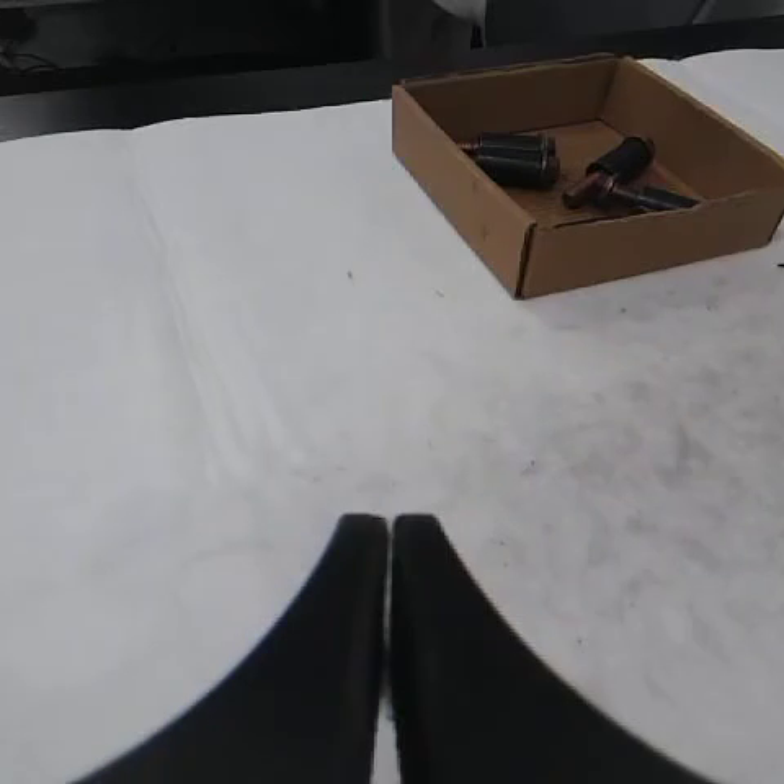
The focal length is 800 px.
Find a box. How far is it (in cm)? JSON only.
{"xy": [539, 245], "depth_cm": 34.4}
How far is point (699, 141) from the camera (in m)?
0.434
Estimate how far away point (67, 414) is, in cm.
29.7
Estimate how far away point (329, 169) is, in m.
0.442
